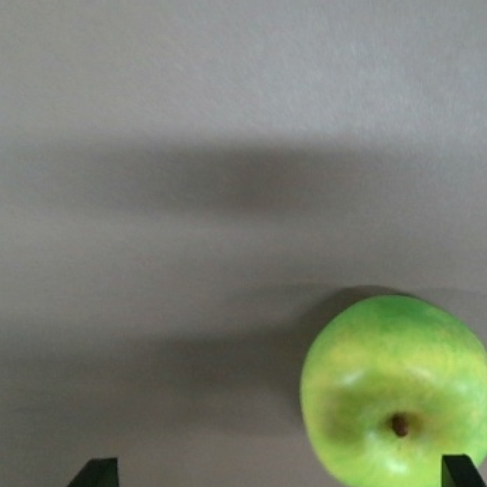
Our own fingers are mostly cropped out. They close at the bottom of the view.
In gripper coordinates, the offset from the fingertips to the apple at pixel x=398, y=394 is 42 mm to the right, 7 mm up and 42 mm forward.
